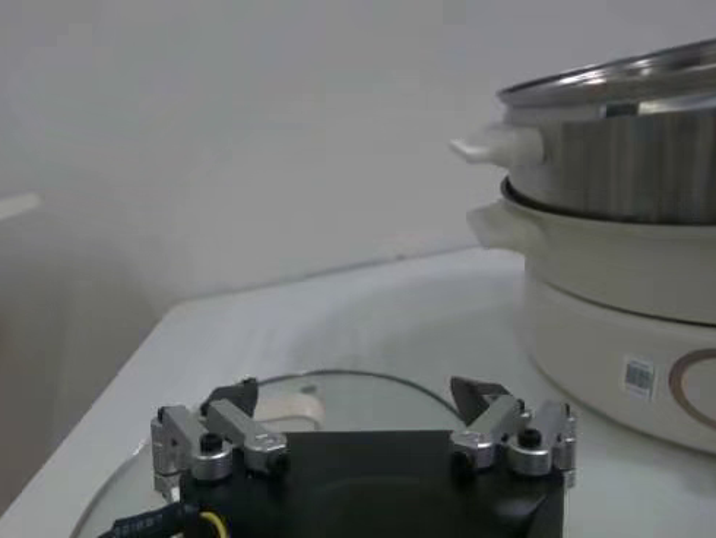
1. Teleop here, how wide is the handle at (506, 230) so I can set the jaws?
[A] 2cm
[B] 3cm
B
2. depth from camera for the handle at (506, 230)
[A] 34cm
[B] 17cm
A
